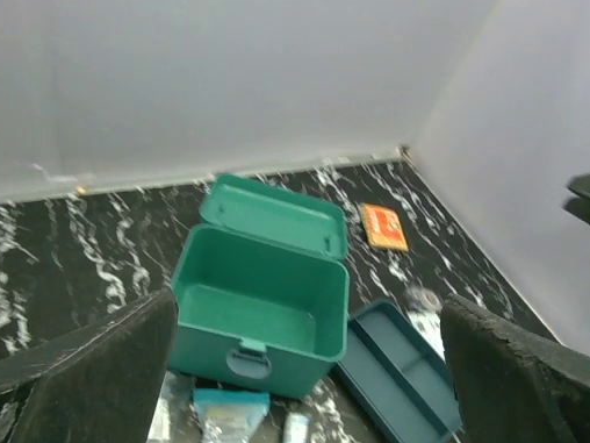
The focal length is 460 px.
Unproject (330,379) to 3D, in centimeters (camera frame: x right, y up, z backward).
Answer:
(5.0, -22.4, -63.4)

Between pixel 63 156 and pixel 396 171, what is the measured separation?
679 millimetres

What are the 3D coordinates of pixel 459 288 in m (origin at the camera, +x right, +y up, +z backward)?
(0.309, -0.127, -0.838)

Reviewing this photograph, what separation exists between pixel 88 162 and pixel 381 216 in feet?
1.75

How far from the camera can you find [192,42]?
0.69 metres

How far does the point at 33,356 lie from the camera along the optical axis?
89 mm

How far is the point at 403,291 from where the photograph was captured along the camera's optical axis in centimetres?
79.3

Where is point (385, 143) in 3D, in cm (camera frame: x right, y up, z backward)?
(21.6, 18.5, -109.4)

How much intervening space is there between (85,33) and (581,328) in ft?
3.13

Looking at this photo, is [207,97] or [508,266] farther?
[508,266]

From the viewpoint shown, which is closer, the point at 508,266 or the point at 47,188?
the point at 47,188

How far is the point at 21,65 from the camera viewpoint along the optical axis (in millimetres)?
607

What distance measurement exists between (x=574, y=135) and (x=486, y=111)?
0.20 metres

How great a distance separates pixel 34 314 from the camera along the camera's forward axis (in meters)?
0.58

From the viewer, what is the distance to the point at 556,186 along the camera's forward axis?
33.03 inches

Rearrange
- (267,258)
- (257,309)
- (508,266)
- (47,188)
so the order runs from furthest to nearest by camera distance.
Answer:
(508,266) > (47,188) > (257,309) > (267,258)

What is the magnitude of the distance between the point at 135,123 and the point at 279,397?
47.8 cm

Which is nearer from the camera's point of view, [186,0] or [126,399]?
[126,399]

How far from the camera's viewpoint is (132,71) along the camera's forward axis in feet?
2.24

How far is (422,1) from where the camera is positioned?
2.745 ft

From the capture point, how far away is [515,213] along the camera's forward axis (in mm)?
917

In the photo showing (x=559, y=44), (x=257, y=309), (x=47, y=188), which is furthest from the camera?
(x=559, y=44)

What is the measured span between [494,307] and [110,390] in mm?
845
